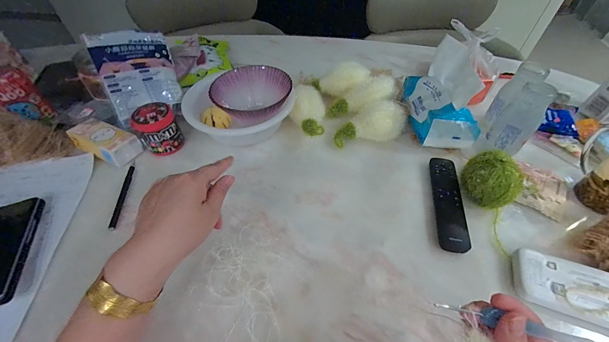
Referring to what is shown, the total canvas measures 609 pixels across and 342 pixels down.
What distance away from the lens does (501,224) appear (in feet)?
1.33

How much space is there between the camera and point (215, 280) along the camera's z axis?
1.138 ft

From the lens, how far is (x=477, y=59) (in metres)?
0.58

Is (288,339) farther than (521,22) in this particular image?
No

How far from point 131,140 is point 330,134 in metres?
0.35

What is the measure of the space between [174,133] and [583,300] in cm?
61.7

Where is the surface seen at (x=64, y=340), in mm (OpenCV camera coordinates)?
(-199, 141, 229)

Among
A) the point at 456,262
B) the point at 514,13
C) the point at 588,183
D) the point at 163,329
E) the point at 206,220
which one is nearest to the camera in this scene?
the point at 206,220

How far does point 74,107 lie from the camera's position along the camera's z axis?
1.789 ft

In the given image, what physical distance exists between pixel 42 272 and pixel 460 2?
4.438 feet

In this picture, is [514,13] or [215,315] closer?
[215,315]

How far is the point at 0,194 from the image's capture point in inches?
17.56

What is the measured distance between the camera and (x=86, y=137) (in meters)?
0.50

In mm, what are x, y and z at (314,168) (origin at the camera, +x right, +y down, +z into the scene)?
(17, -4, 484)

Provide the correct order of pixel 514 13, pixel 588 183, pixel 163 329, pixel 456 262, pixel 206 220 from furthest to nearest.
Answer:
pixel 514 13 > pixel 588 183 > pixel 456 262 > pixel 163 329 > pixel 206 220

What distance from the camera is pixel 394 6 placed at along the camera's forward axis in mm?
1038

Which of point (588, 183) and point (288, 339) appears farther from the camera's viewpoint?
point (588, 183)

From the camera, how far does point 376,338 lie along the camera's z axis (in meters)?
0.31

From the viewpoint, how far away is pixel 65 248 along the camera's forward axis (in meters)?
0.39

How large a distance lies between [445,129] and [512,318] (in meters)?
0.34

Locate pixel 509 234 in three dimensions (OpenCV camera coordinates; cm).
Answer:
(29.3, 9.1, 39.3)

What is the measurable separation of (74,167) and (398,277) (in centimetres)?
55.3

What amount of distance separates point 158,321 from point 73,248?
0.18 m
